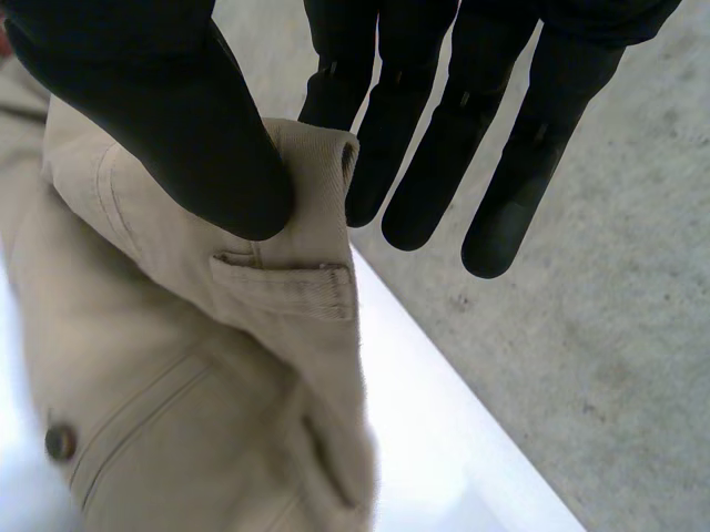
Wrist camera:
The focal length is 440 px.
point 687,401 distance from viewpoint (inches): 20
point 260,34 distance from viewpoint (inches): 30
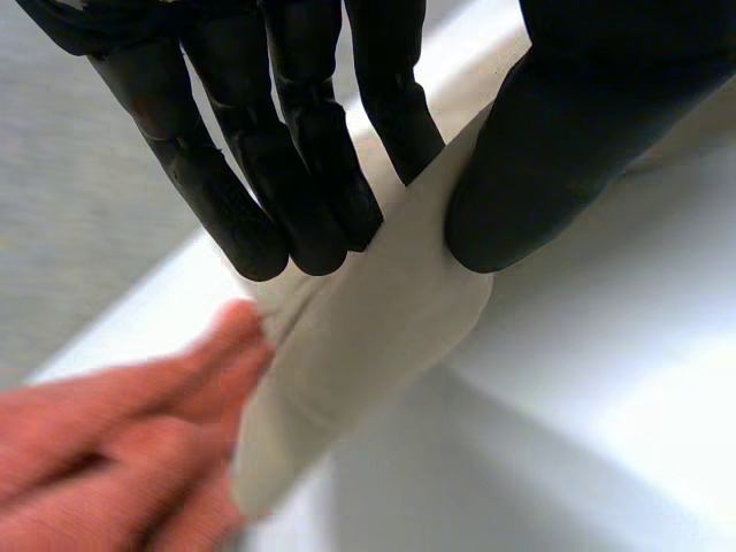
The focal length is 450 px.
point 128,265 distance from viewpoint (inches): 24
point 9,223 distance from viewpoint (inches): 21
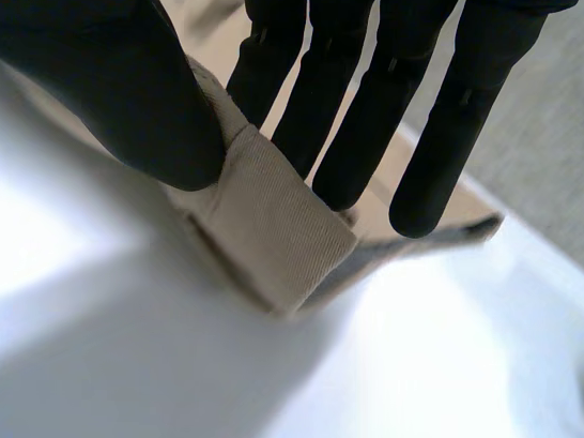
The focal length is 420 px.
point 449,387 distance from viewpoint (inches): 8
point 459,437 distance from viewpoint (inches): 7
